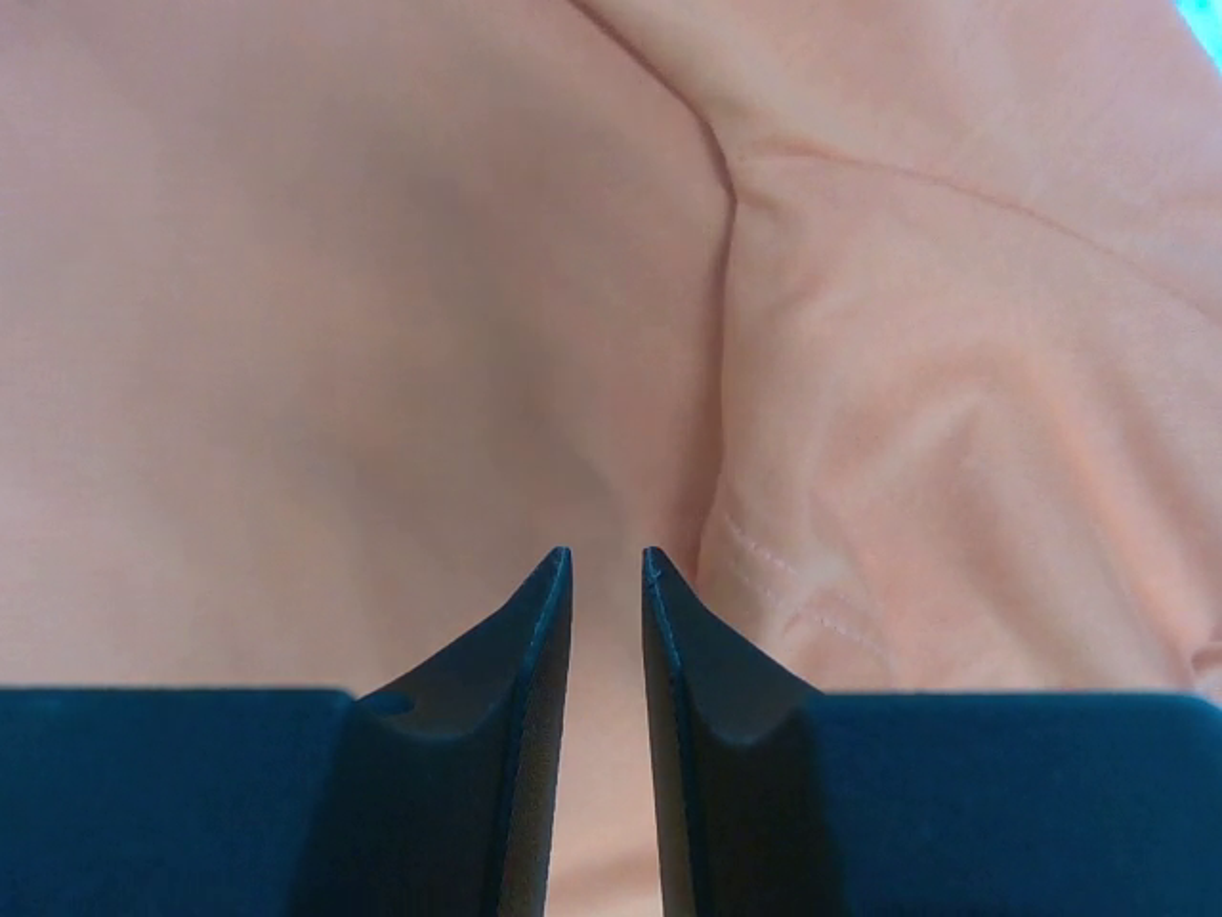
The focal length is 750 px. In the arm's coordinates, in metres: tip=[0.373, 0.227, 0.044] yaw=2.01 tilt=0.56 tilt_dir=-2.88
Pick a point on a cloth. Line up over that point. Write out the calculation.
Cloth: at (396, 297)
Going straight down, the gripper lands at: (594, 516)
Gap right in the image ≈ -0.039 m
Gap up in the image ≈ 0.050 m
Image right, in the arm's axes = (cos(yaw), sin(yaw)) = (cos(2.01), sin(2.01)) = (-0.425, 0.905)
Image up, in the arm's axes = (-sin(yaw), cos(yaw)) = (-0.905, -0.425)
Move = gap right × image right + gap up × image up = -0.039 × (-0.425, 0.905) + 0.050 × (-0.905, -0.425) = (-0.029, -0.057) m
Target = tip + move = (0.373, 0.227) + (-0.029, -0.057) = (0.344, 0.170) m
Distance to move = √((-0.029)² + (-0.057)²) = 0.064 m
Lined up to begin with (within 0.02 m)? 0.064 ≥ 0.02, so no
